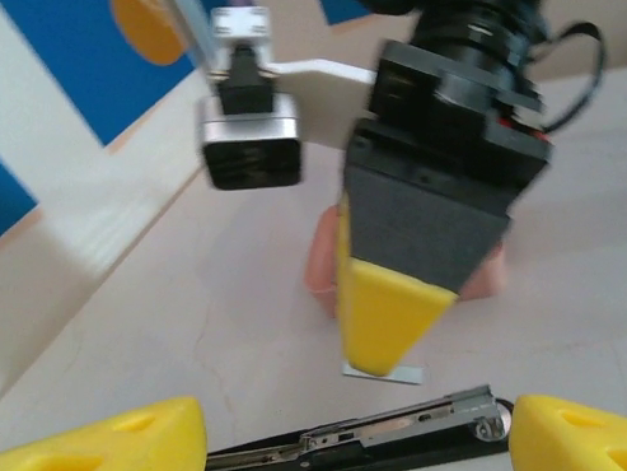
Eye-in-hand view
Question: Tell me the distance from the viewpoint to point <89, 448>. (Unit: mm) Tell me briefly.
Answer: Point <89, 448> appears at a camera distance of 74 mm.

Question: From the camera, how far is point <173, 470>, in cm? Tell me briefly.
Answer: Point <173, 470> appears at a camera distance of 8.2 cm.

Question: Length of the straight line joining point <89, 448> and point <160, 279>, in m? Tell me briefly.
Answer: The distance from point <89, 448> to point <160, 279> is 0.591 m.

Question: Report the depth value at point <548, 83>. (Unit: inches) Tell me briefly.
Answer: Point <548, 83> appears at a camera distance of 25.1 in.

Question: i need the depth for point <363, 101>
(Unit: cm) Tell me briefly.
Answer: Point <363, 101> lies at roughly 19.5 cm from the camera.

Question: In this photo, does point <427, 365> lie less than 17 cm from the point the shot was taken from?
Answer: no

